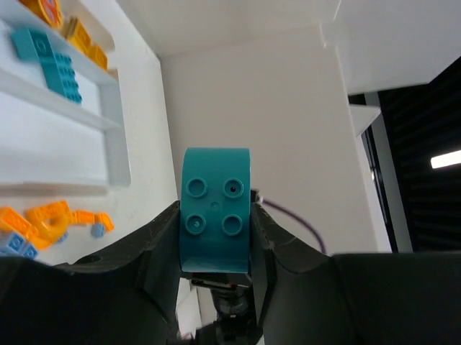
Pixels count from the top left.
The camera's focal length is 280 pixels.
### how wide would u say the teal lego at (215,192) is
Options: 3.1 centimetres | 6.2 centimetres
3.1 centimetres

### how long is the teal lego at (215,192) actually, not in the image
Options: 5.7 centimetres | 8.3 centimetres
5.7 centimetres

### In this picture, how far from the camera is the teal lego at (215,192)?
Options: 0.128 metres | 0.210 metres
0.128 metres

